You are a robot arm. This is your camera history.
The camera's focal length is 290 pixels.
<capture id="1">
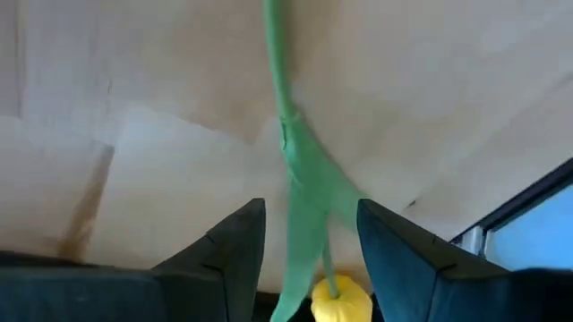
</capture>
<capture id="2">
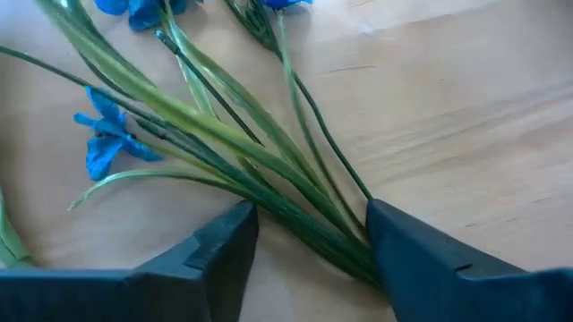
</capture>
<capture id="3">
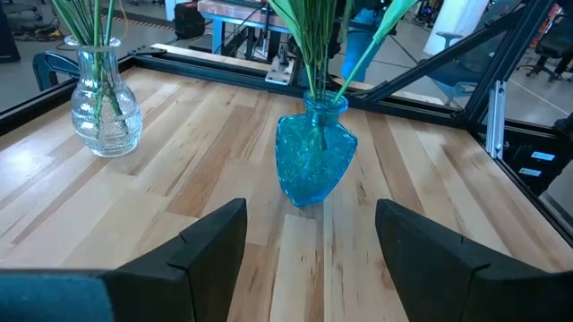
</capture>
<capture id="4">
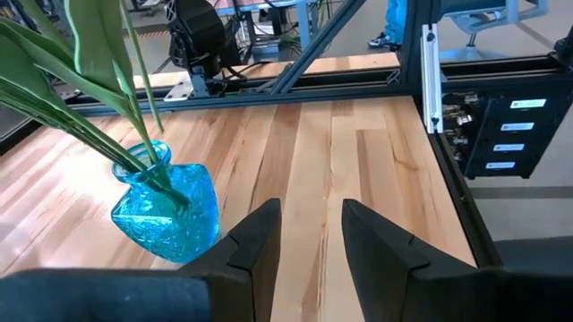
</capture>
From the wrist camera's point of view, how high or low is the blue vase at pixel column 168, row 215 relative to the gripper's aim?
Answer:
down 6.1 centimeters
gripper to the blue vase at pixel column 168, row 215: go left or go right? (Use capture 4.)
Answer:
left
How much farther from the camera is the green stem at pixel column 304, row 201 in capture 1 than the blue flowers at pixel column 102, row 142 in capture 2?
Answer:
2.9 centimeters
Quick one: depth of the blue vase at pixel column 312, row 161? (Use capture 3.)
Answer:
29.7 centimeters
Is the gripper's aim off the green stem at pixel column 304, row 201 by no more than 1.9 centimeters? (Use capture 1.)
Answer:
yes
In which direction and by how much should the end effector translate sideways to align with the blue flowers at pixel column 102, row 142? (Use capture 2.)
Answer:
left 7.9 centimeters
